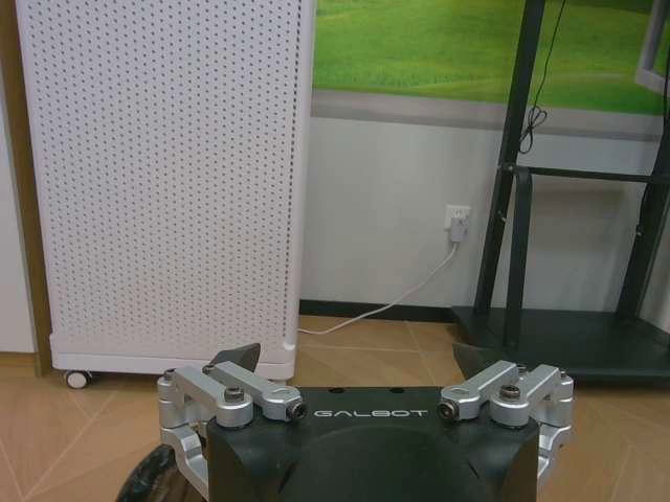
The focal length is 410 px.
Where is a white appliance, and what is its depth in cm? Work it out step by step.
Position in the image: (169, 105)
Endpoints: (38, 189), (303, 189)
Size in pixels = 303 − 38 = 265 px
Physical size ≈ 55.2 cm
Depth = focal length × physical size ÷ size in pixels = 410 × 55.2 ÷ 265 = 85.4 cm
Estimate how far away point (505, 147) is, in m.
1.23
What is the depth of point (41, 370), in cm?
99.4
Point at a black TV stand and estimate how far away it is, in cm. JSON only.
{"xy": [599, 345], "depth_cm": 122.0}
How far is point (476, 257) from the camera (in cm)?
146.0
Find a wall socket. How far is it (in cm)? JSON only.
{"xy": [454, 211], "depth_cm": 141.0}
